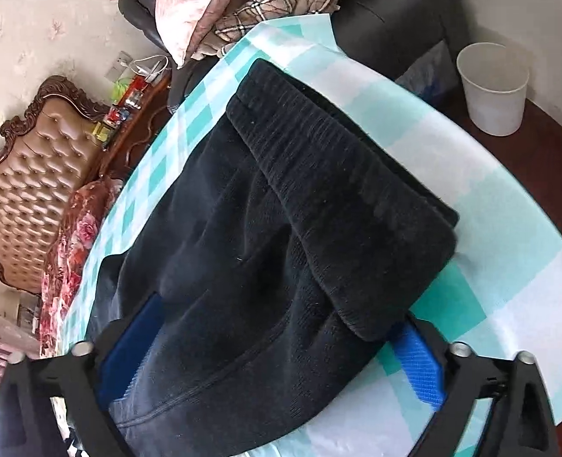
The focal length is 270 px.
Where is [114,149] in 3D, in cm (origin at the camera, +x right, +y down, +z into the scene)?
(-73.0, -34.4, 97.4)

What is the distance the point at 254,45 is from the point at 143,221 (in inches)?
12.62

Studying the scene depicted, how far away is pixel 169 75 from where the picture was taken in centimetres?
84.9

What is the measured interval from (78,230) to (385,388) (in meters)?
1.364

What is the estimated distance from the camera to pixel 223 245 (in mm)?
182

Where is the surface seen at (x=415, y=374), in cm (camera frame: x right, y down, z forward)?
(4.8, 5.1, 7.5)

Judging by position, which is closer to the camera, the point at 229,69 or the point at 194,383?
the point at 194,383

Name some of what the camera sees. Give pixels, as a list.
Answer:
- tufted brown headboard (35, 183)
- white bin (491, 88)
- green-and-white checked tablecloth (507, 235)

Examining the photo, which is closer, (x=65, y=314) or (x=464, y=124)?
(x=464, y=124)

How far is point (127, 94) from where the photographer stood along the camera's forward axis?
98.4 cm

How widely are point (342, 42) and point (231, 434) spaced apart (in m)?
0.659

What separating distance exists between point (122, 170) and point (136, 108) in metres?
0.284

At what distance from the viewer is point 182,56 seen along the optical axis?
48.2cm

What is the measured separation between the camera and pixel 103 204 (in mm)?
1112

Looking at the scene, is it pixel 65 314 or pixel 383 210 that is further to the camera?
pixel 65 314

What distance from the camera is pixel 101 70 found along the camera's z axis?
996 mm

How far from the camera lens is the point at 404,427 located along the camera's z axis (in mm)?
93

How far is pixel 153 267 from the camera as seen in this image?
0.242 meters
